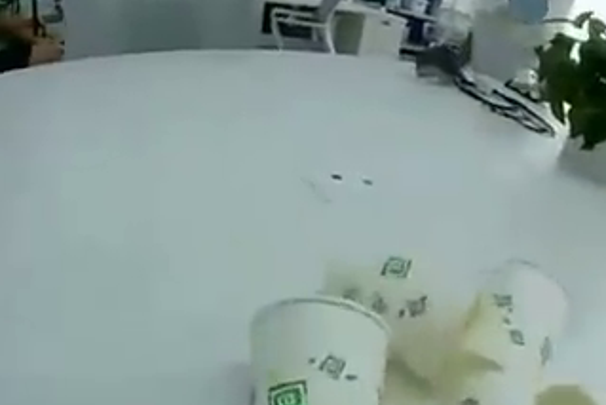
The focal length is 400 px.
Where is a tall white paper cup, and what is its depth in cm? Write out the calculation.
Position in the image: (318, 347)
Edge pixels: (255, 388), (378, 402)
Size in pixels = √((378 − 255)² + (402 − 388)²) = 124 px
Real size ≈ 5.2 cm
Depth = focal length × real size / size in pixels = 400 × 5.2 / 124 = 16.8 cm
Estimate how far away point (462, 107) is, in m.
0.762
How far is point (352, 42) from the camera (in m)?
2.751
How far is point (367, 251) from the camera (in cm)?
32.9
